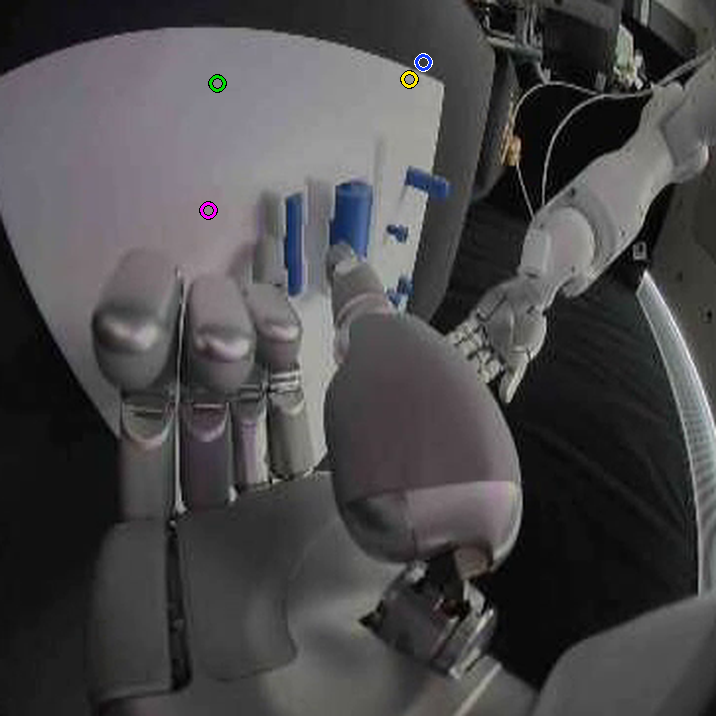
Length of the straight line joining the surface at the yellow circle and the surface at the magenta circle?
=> 20.3 centimeters.
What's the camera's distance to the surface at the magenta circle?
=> 9.6 centimeters.
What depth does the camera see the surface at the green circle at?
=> 7.3 centimeters.
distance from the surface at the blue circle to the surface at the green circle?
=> 22.3 centimeters.
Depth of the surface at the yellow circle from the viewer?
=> 18.2 centimeters.
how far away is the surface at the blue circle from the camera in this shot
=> 19.3 centimeters.
